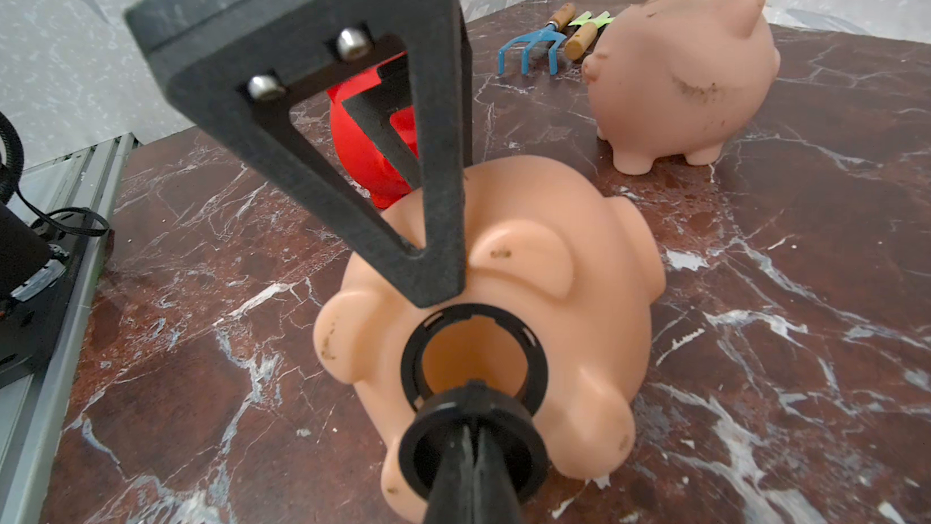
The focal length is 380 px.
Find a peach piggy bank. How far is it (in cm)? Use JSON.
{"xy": [565, 279], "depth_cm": 10.4}
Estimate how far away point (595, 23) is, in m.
0.50
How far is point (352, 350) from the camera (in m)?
0.11
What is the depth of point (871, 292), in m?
0.19
